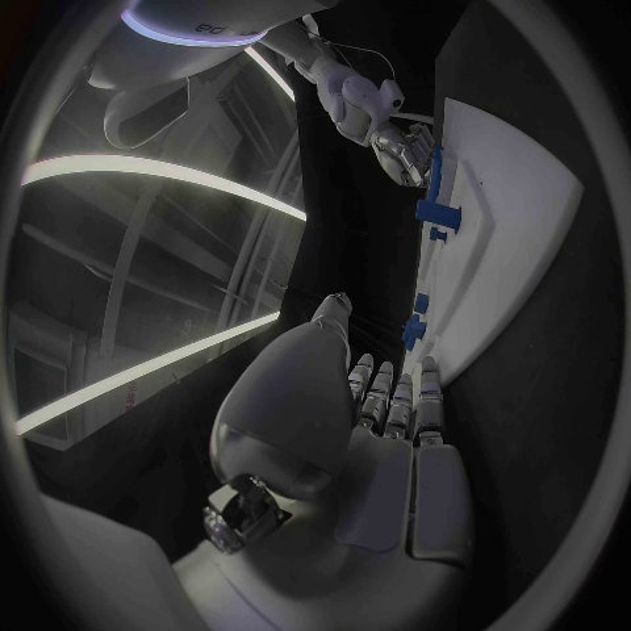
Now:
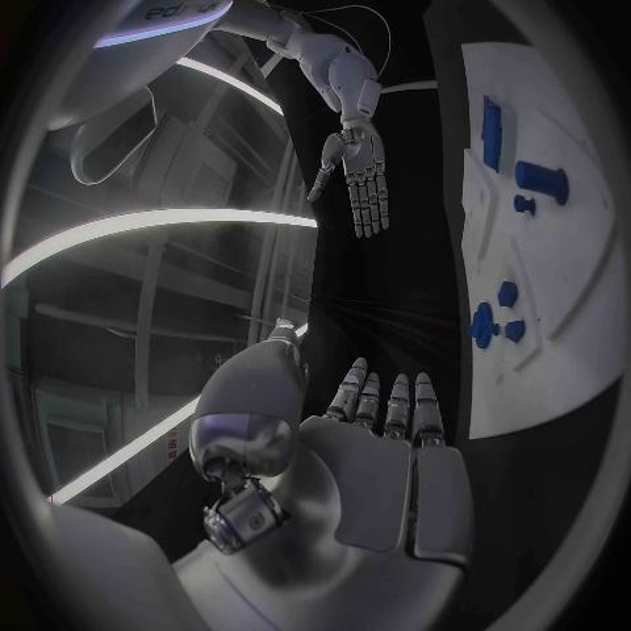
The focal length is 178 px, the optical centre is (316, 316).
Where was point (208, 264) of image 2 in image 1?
[194, 227]
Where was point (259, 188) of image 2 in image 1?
[258, 166]
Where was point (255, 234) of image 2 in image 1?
[246, 211]
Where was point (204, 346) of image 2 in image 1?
[176, 307]
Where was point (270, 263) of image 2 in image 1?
[254, 243]
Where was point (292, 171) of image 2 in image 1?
[294, 161]
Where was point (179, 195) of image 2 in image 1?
[180, 150]
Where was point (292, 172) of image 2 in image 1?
[293, 162]
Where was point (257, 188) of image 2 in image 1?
[256, 165]
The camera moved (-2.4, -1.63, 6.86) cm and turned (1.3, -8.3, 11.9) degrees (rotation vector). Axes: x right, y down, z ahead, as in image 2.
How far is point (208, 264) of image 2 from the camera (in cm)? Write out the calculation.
In image 1: (194, 227)
Lens distortion: too large to triangulate
Depth by eye: about 195.6 cm
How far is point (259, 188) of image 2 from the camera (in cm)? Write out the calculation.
In image 1: (258, 166)
Lens distortion: too large to triangulate
Depth by eye: about 256.1 cm
